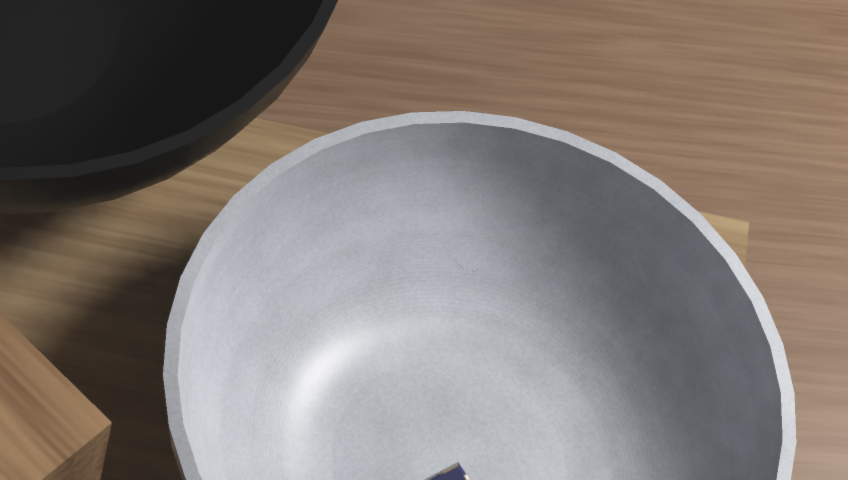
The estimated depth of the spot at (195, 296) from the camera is 63 cm.
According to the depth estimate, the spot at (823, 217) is 72 cm from the camera.
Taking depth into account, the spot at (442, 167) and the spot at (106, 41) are 9 cm apart.
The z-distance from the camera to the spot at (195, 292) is 63 cm.
